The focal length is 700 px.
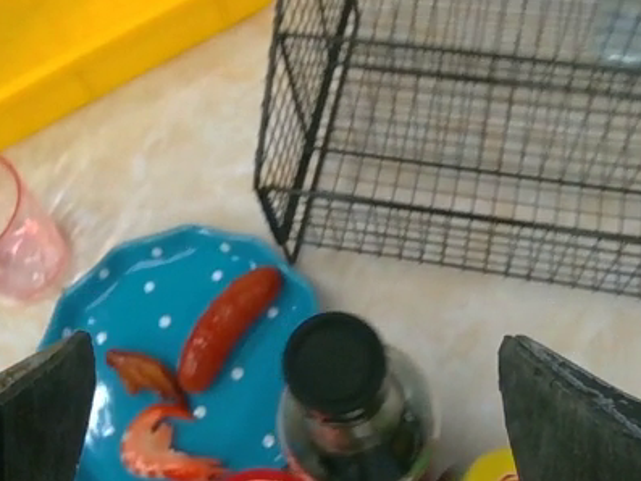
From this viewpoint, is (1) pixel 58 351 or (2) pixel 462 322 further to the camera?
(2) pixel 462 322

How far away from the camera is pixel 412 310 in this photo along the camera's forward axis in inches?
18.34

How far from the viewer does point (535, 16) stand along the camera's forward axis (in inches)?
21.70

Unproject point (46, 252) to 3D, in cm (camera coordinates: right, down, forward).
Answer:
(-19.0, 0.8, 48.0)

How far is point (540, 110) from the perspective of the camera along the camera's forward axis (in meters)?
0.515

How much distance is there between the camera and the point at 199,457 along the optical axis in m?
0.423

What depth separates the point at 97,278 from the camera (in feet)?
1.582

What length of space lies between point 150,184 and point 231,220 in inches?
2.90

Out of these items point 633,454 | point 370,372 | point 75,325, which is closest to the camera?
point 633,454

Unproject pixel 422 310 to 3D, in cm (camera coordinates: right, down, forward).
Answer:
(6.8, 4.7, 46.5)

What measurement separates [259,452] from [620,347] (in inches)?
9.28

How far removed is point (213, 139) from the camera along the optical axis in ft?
1.786

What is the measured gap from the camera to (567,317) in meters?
0.451

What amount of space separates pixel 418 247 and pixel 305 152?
102 millimetres

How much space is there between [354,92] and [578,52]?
0.566 ft

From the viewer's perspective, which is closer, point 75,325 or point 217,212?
point 75,325

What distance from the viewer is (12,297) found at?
1.658ft

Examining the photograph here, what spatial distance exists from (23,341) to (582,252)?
1.288 feet

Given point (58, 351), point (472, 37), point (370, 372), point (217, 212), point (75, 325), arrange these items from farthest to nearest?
point (472, 37), point (217, 212), point (75, 325), point (370, 372), point (58, 351)

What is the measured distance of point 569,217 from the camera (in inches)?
18.79

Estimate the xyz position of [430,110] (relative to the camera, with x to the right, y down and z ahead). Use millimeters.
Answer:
(82, -97, 526)

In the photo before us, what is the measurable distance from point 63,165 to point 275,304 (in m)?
0.219
